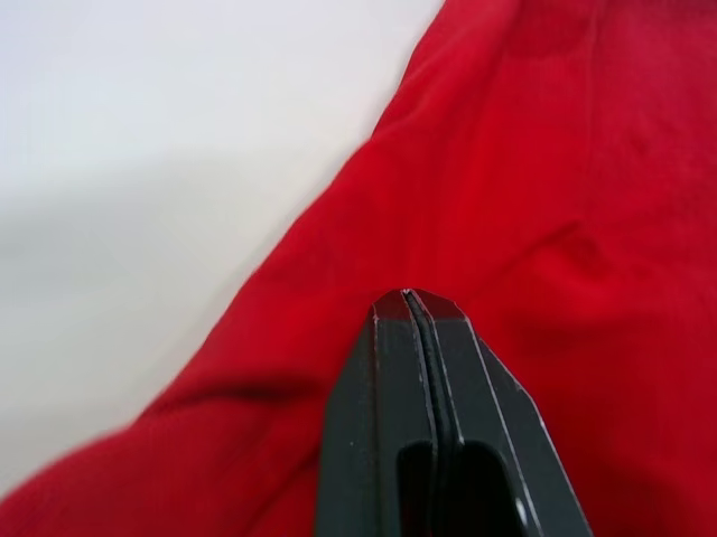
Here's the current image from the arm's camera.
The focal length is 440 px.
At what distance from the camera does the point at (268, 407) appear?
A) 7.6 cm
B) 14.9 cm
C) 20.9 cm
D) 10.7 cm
A)
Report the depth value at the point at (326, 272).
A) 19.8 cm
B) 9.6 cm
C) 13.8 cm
B)
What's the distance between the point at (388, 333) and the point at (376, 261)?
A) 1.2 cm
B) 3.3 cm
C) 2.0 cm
B)
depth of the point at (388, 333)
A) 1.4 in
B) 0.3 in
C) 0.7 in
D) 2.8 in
D)
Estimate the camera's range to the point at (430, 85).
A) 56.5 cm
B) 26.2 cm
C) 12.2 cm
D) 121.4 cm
C)
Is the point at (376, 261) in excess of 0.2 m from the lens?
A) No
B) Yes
A)
